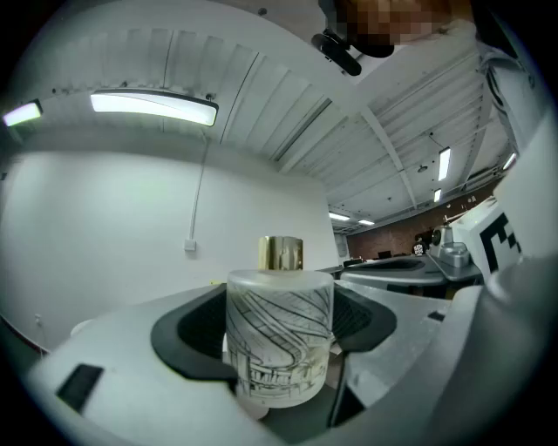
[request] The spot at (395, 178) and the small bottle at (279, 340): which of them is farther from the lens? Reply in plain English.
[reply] The spot at (395, 178) is deeper.
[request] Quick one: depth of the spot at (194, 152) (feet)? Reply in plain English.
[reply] Roughly 3.5 feet from the viewpoint.
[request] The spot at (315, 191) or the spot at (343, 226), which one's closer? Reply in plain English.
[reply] The nearer one is the spot at (315, 191).
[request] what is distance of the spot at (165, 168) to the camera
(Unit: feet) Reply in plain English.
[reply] 2.9 feet, roughly.
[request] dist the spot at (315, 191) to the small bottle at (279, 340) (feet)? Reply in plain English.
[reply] I'd say 6.8 feet.
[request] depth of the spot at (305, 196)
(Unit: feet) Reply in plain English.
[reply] The depth is 5.9 feet.
